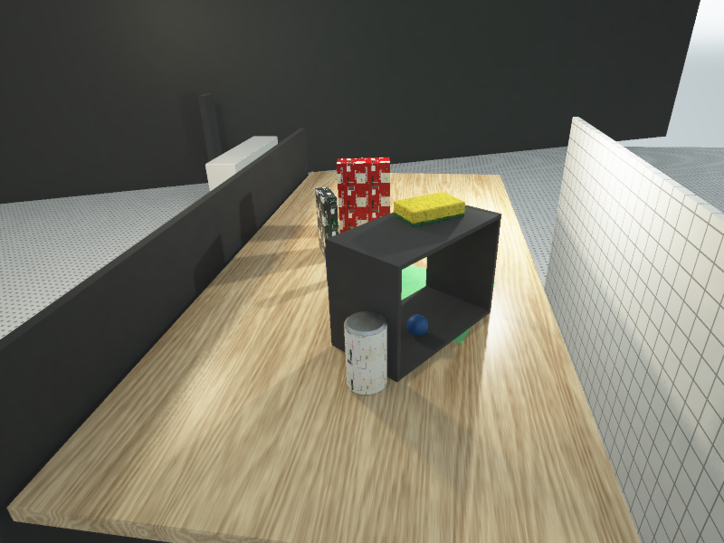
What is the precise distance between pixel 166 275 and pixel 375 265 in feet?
1.58

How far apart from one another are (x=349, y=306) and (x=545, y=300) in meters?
0.46

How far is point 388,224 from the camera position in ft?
2.81

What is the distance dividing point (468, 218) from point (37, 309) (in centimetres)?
228.8

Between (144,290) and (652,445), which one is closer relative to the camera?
(144,290)

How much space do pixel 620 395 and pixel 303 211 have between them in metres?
1.05

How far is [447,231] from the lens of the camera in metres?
0.82

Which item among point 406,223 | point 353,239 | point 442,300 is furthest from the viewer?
point 442,300

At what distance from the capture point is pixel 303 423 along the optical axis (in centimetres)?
72.0

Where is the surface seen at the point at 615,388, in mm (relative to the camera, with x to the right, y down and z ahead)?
(661, 305, 1253)

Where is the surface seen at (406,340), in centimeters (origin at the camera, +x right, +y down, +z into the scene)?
(8.3, 12.8, 89.1)

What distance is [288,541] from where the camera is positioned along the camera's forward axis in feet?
1.82

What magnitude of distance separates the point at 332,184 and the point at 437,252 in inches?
35.78

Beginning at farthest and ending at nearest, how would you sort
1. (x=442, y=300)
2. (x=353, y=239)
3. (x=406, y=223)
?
(x=442, y=300) > (x=406, y=223) > (x=353, y=239)

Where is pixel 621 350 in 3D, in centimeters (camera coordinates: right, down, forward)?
(66.2, 20.2, 122.9)

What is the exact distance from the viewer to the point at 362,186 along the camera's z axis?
1.33m

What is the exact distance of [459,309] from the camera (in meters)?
0.99

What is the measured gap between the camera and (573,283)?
167.2 cm

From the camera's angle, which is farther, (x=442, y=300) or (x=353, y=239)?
(x=442, y=300)

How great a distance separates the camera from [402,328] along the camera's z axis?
36.58 inches

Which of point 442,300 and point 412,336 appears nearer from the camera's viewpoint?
point 412,336

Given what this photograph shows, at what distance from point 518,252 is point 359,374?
671 mm

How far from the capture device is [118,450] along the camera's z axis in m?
0.68
